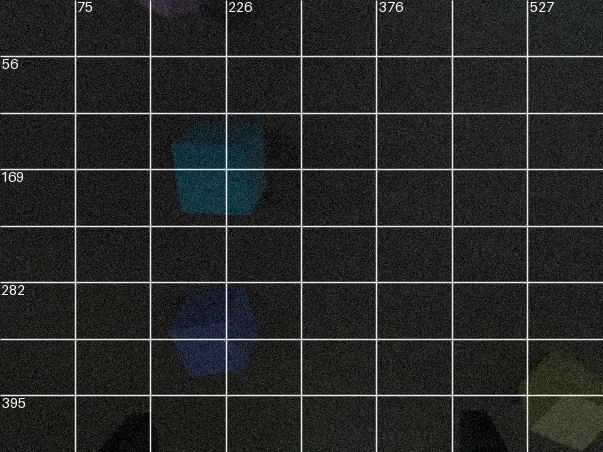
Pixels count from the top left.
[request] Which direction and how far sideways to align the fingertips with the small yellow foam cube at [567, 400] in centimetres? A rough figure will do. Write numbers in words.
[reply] right by twenty-three centimetres
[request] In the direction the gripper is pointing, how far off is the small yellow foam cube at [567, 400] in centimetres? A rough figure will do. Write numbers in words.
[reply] thirty centimetres
